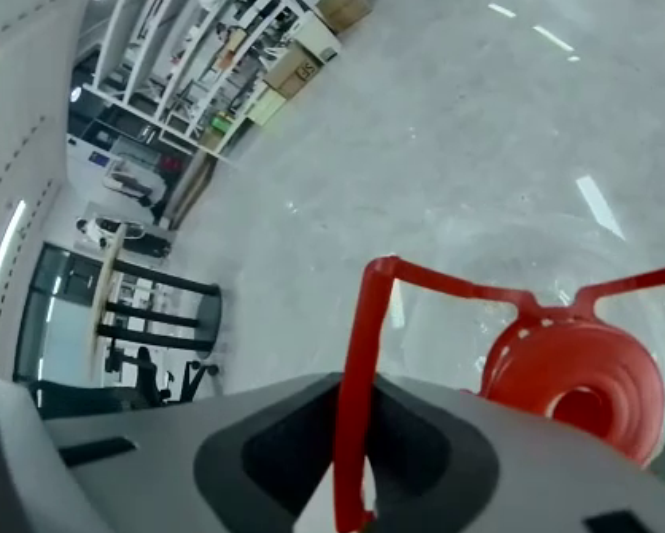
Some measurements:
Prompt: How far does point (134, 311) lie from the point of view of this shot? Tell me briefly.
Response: The scene depth at point (134, 311) is 1.577 m.

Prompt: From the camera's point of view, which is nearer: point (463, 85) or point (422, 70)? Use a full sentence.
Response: Between point (463, 85) and point (422, 70), the lens is nearest to point (463, 85).

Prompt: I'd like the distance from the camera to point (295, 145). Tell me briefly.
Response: Point (295, 145) sits 1.530 m from the camera.

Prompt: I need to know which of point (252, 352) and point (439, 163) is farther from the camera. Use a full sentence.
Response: Measured from the camera, the farther of point (252, 352) and point (439, 163) is point (252, 352).

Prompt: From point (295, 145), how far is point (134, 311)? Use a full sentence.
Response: The direct distance between point (295, 145) and point (134, 311) works out to 1.741 m.

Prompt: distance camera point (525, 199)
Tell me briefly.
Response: Point (525, 199) sits 0.468 m from the camera.

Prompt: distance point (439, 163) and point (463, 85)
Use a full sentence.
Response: A straight line from point (439, 163) to point (463, 85) would be 0.380 m long.

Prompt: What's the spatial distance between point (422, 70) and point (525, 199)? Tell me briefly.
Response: distance from point (422, 70) to point (525, 199) is roughly 0.847 m

